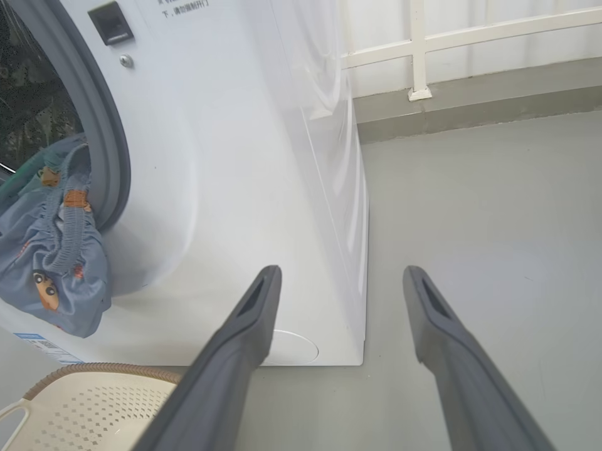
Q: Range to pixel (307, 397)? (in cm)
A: 40.6 cm.
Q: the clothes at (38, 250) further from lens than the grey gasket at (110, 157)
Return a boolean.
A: True
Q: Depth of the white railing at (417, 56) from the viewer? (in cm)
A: 78.9 cm.
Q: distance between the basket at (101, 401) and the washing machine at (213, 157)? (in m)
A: 0.419 m.
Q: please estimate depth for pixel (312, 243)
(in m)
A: 0.255 m.
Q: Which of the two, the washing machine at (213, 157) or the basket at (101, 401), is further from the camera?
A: The basket.
